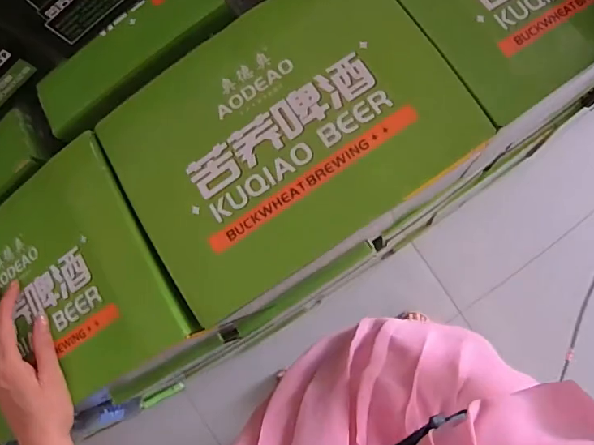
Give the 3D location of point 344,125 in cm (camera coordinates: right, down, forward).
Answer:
(3.6, -7.4, 37.6)

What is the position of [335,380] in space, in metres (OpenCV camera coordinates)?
(0.029, 0.125, 0.380)

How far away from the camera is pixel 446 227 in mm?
1313

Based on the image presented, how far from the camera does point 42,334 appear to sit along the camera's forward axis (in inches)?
15.62

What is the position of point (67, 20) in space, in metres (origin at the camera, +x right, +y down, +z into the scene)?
(-0.211, -0.177, 0.390)

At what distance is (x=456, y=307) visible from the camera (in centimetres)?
139.1

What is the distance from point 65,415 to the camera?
38.0 centimetres

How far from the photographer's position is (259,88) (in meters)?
0.393

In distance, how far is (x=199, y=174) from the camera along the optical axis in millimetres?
396

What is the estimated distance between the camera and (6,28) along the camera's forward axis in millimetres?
355

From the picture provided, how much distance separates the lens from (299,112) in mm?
382

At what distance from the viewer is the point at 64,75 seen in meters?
0.432
